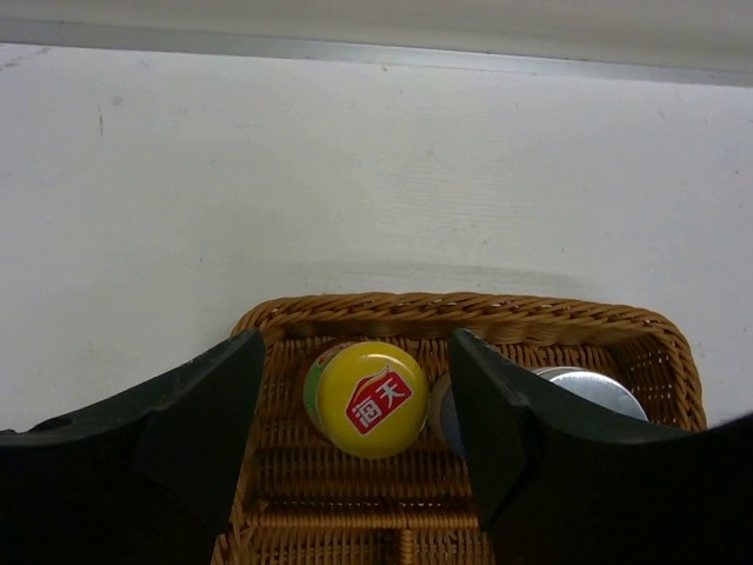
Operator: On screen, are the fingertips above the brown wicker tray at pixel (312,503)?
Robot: yes
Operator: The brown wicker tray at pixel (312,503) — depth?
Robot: 29.4 centimeters
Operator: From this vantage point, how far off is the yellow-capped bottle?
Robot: 13.1 centimeters
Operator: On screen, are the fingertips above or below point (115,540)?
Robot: above
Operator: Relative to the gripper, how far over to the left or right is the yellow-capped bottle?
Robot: 0.4 centimeters to the right
